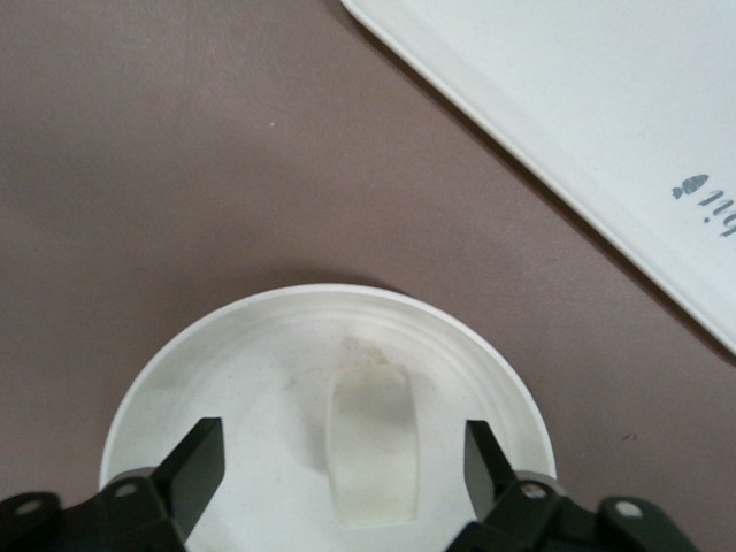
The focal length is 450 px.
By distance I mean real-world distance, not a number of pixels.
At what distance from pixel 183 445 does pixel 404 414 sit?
8.2 cm

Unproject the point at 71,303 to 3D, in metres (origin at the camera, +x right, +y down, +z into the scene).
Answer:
(-0.136, 0.010, 0.201)

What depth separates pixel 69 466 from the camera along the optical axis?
21.3 centimetres

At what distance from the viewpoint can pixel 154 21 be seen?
184mm

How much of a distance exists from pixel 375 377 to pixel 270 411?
59 mm

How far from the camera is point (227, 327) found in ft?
0.605

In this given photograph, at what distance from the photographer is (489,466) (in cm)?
12.2

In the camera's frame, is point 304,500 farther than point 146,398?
Yes

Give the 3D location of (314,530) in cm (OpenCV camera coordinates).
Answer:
(-2.8, 12.3, 21.8)

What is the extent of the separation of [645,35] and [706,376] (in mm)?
159

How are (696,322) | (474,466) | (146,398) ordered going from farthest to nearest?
(696,322) > (146,398) > (474,466)

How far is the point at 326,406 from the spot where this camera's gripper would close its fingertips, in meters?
0.043

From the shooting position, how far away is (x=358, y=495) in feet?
0.560

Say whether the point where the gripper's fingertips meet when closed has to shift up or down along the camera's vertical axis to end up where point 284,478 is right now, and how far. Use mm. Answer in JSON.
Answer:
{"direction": "down", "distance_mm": 33}

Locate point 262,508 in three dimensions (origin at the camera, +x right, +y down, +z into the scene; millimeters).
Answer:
(-53, 111, 215)

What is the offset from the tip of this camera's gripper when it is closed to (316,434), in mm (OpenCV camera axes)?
(-15, 10, 45)

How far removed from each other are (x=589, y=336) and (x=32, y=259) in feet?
0.842

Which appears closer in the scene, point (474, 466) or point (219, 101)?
point (474, 466)

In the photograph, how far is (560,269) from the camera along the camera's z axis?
0.668 feet

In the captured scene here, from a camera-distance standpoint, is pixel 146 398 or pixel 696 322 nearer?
pixel 146 398

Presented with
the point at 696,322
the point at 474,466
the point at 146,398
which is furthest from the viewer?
the point at 696,322

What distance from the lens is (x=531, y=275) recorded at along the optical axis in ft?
0.668

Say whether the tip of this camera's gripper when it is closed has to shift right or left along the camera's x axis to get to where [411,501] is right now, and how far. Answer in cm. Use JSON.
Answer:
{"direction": "right", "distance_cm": 2.6}

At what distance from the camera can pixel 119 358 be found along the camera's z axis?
206mm

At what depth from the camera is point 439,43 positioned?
0.184 metres

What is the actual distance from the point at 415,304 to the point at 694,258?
135 millimetres

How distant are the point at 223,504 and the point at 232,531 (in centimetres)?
1.5
